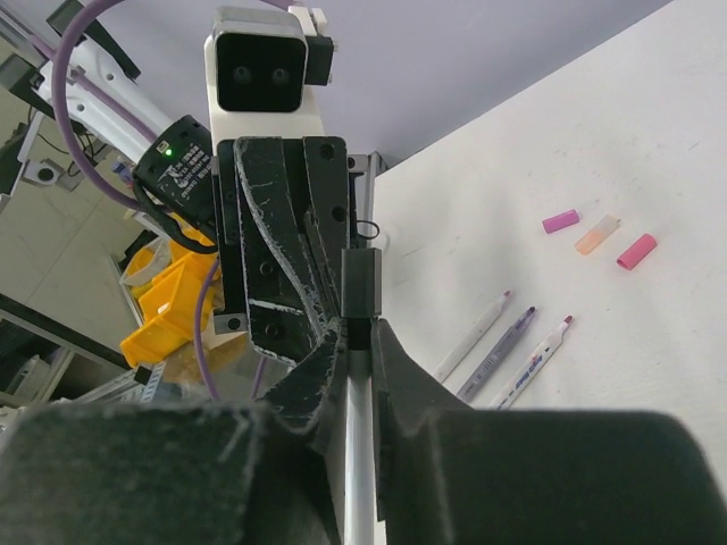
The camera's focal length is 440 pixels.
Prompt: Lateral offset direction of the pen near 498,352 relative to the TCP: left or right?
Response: Right.

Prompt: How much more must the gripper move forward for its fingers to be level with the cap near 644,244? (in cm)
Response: ~15.9 cm.

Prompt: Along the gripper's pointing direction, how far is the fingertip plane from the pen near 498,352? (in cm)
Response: ~10.4 cm.

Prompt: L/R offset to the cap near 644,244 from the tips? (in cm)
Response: 22.2 cm to the right.

